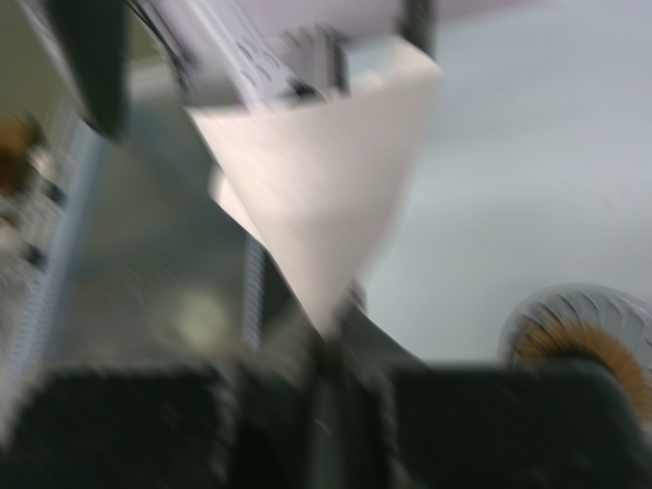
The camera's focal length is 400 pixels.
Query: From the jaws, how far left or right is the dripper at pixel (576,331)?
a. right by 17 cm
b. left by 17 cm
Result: a. right by 17 cm
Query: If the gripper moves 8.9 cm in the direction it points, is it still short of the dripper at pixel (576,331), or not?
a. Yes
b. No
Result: b. No
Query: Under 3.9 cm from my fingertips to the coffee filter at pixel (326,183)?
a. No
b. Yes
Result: a. No
